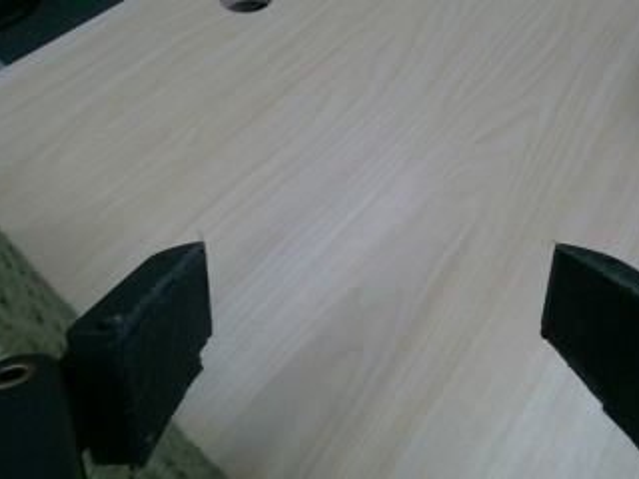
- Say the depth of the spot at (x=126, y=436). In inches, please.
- 2.6 inches
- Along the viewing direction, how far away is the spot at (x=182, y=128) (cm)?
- 32.2 centimetres
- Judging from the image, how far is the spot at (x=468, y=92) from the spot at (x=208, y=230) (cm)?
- 22.8 centimetres
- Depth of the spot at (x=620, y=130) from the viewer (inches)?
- 12.6 inches
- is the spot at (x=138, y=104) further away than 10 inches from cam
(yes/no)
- yes
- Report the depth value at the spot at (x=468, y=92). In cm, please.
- 34.0 centimetres
